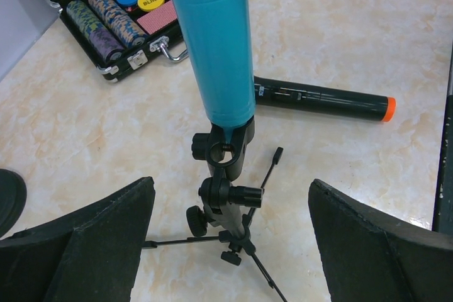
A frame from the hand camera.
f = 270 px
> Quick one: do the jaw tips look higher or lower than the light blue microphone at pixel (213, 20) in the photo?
Lower
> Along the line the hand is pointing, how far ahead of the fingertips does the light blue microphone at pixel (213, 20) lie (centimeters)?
3.5 centimeters
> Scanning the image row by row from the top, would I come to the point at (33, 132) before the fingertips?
Yes
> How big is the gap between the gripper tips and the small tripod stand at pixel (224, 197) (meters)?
0.007 meters
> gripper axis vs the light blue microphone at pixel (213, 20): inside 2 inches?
No
